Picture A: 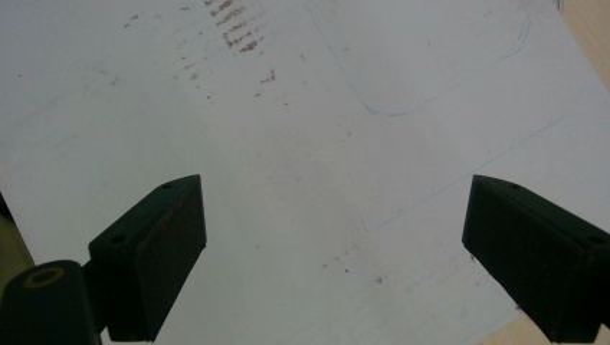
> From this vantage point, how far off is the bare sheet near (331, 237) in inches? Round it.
10 in
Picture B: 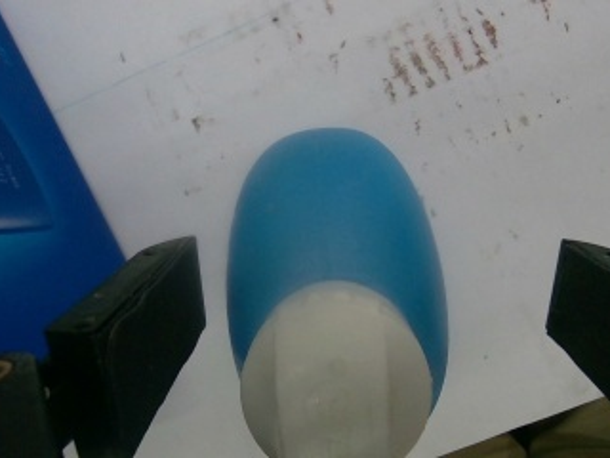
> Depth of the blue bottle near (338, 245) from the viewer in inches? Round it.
3 in
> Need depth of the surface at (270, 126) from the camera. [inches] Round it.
10 in
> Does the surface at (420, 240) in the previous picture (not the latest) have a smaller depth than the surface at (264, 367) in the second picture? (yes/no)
no
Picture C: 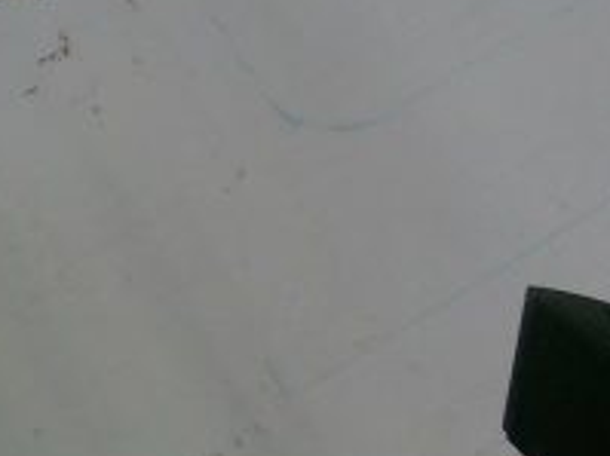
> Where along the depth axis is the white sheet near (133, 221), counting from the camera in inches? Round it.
10 in
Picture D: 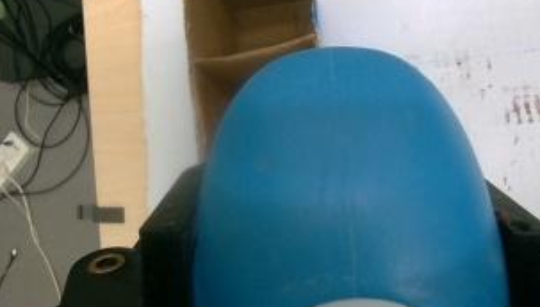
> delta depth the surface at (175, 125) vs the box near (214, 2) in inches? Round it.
4 in
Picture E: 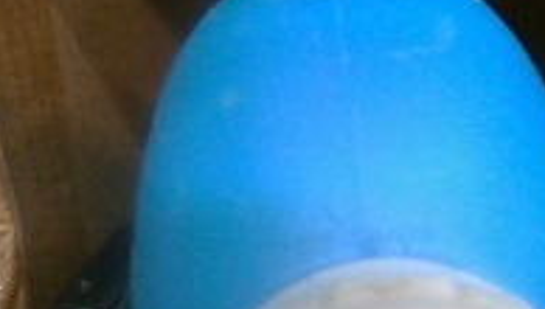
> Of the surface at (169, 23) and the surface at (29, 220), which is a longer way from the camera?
the surface at (169, 23)
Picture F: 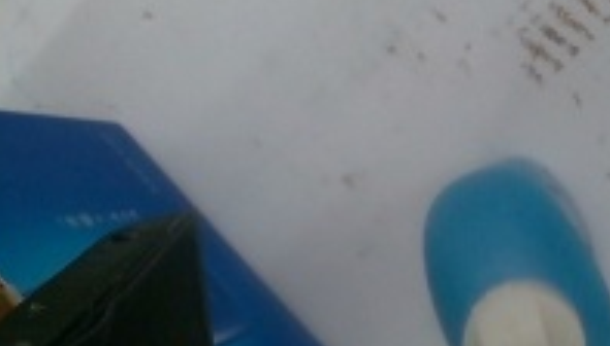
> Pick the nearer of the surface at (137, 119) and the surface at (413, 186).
the surface at (413, 186)
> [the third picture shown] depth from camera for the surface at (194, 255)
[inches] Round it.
10 in
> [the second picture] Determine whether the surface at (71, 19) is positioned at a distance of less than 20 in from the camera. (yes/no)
yes
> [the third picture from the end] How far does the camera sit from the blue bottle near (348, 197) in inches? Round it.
3 in
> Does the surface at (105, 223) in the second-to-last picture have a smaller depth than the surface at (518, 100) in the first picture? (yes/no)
yes
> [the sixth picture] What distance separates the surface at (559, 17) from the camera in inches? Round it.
13 in
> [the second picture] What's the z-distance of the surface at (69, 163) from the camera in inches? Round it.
10 in
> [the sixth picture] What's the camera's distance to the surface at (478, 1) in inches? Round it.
14 in
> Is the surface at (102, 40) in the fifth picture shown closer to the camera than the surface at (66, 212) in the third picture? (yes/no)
yes
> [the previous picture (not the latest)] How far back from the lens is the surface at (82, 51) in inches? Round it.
4 in
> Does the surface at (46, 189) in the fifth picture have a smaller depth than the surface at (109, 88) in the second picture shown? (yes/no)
yes
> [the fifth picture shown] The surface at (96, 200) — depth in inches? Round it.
3 in
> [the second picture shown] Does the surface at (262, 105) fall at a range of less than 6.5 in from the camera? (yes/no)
no
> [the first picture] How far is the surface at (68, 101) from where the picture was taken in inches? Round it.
10 in
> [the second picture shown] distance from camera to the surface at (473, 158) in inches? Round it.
10 in
